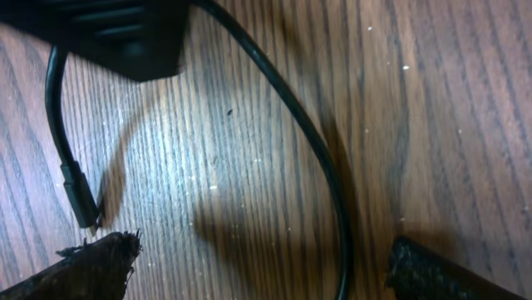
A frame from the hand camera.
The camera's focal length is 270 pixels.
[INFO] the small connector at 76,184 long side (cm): 3.0
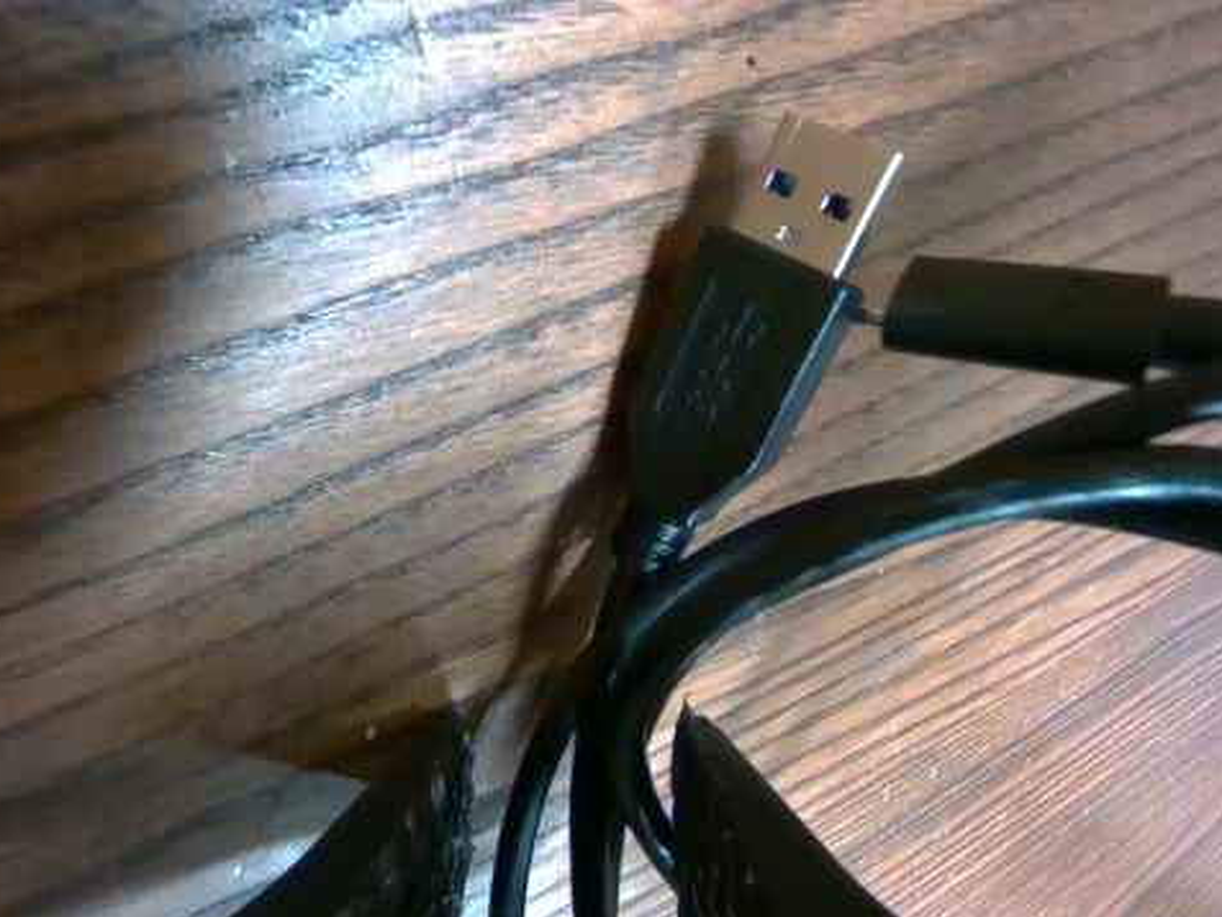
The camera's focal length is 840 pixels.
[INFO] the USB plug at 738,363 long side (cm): 4.3
